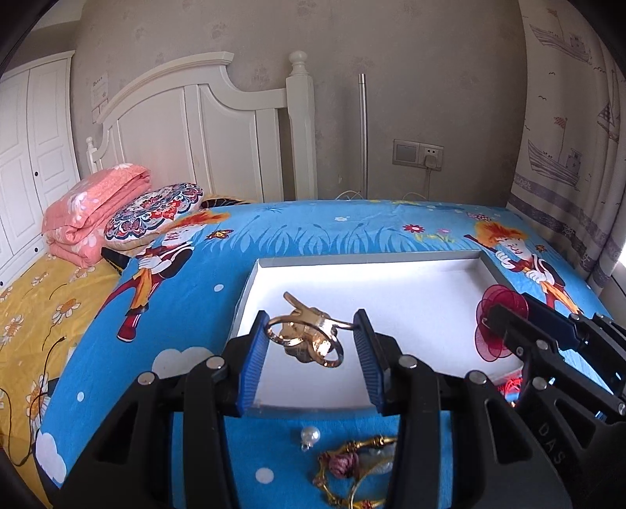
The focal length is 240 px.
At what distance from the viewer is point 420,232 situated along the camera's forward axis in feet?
1.21

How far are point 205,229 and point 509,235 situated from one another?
58.1 centimetres

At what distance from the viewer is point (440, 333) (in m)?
0.20

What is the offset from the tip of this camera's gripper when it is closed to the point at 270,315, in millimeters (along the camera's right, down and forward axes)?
(-41, 22, 102)

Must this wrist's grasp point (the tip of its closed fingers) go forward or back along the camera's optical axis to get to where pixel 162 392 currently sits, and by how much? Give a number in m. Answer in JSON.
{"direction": "back", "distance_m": 0.071}

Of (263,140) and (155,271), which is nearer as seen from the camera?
(155,271)

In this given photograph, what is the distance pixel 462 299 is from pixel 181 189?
2.579 ft

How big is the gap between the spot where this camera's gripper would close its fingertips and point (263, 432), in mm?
99

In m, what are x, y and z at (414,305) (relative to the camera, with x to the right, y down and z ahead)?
(0.107, 0.050, 0.234)

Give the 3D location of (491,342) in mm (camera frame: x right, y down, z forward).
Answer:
(115, 54, 116)

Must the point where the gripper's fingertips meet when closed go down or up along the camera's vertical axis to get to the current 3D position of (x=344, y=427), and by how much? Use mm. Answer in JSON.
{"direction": "down", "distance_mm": 88}

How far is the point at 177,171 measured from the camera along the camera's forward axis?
89.7cm

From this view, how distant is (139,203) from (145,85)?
0.61 m

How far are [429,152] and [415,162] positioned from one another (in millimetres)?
59

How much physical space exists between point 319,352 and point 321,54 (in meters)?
0.85

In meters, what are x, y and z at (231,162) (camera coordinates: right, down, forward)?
(-0.304, -0.359, 0.824)

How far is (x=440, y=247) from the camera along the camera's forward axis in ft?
1.08

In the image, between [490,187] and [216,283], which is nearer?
[216,283]

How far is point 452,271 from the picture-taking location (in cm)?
27.2

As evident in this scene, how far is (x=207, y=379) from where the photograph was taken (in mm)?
63

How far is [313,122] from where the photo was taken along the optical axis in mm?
699

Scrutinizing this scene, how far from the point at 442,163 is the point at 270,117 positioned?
1.961 ft

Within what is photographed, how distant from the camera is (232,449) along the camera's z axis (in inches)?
4.97

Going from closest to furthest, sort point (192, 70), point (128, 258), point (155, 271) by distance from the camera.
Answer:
point (155, 271), point (128, 258), point (192, 70)

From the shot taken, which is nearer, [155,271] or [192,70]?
[155,271]

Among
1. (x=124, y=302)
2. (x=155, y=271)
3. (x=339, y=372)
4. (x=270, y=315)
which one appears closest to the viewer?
(x=339, y=372)

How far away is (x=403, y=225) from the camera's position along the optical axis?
0.39m
